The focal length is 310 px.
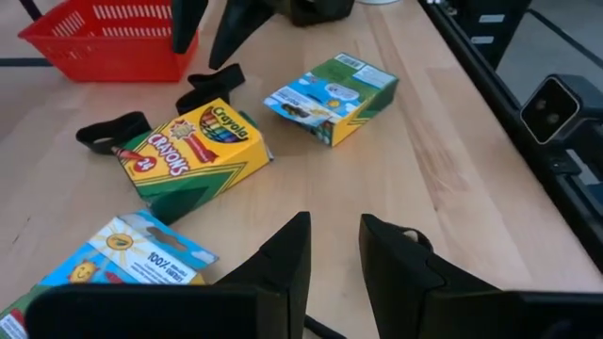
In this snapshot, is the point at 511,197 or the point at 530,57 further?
the point at 530,57

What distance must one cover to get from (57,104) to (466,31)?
702mm

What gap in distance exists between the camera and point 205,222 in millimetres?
215

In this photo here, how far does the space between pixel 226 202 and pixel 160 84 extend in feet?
0.62

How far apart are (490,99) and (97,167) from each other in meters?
0.37

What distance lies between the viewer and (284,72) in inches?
13.70

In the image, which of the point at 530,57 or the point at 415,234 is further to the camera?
the point at 530,57

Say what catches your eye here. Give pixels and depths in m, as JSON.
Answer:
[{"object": "crayon box", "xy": [194, 146], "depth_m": 0.232}]

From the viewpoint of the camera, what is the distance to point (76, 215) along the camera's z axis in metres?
0.22

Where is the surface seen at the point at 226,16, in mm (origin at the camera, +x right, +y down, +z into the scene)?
(-62, -124, 241)

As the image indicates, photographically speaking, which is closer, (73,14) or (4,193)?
(4,193)

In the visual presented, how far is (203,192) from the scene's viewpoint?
0.23 metres

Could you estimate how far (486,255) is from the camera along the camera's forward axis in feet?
0.63

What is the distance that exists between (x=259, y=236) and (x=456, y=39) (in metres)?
0.36

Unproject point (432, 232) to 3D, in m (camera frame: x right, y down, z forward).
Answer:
(0.086, 0.040, 0.203)

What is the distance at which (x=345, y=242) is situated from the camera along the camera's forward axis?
199 mm

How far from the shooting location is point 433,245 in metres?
0.20

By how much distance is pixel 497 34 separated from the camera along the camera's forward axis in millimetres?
639
